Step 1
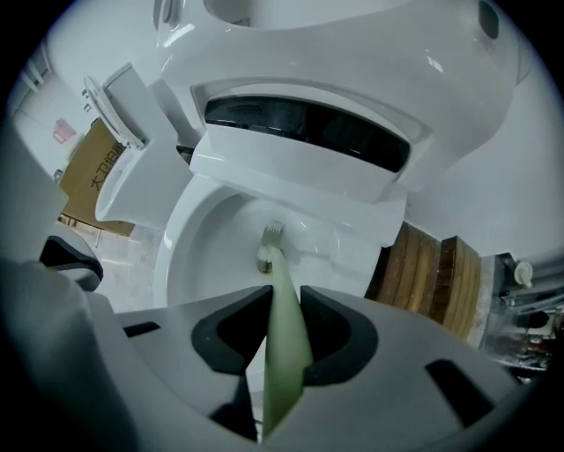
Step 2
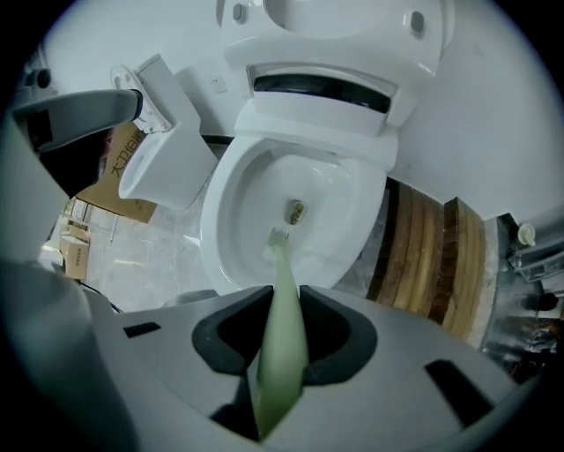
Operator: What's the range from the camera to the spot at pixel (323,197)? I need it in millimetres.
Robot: 419 mm
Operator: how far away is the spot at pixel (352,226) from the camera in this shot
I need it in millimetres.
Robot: 242 mm
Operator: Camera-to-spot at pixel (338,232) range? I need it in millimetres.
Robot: 252 mm
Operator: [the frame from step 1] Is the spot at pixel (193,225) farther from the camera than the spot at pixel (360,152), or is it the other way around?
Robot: The spot at pixel (193,225)
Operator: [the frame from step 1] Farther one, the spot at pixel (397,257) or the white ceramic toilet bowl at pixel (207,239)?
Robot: The spot at pixel (397,257)
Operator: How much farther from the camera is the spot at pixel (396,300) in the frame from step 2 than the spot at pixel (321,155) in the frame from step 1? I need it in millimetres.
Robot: 288 mm
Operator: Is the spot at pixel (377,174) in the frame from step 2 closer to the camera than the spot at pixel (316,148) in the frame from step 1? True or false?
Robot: False
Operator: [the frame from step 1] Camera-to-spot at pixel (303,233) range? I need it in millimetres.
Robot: 341 mm
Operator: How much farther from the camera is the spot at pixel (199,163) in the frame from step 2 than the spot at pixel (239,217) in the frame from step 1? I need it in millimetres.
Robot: 355 mm
